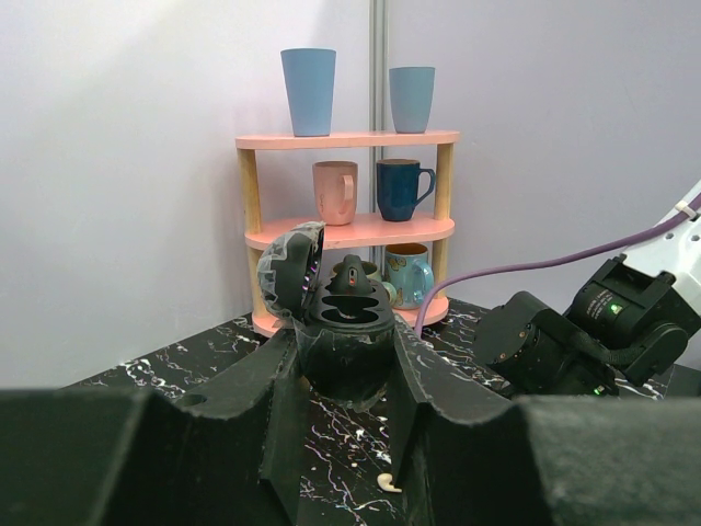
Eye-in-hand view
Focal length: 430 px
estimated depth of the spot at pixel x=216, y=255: 819 mm.
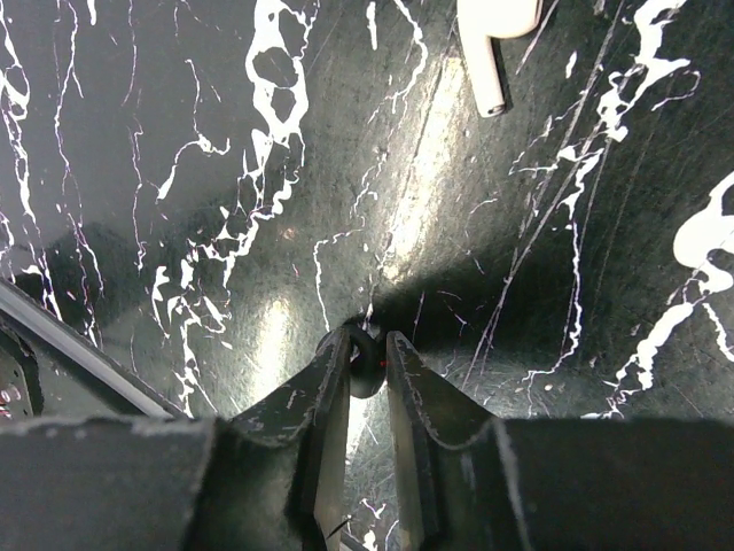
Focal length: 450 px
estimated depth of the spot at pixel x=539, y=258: 119 mm.
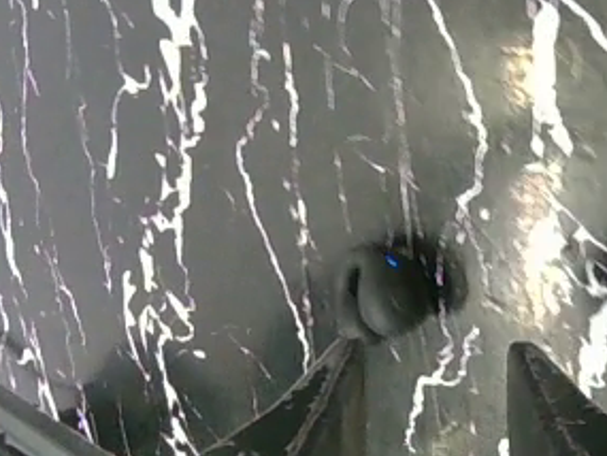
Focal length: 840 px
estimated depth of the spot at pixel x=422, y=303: 179 mm.
